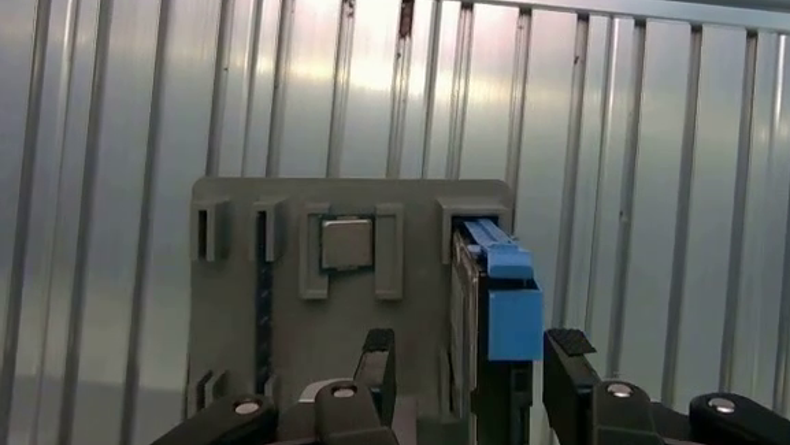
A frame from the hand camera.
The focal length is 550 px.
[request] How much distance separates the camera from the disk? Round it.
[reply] It's roughly 20 cm from the lens.
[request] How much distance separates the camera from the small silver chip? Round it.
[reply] It's roughly 34 cm from the lens.
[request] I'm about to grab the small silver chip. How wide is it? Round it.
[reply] 3 cm, roughly.
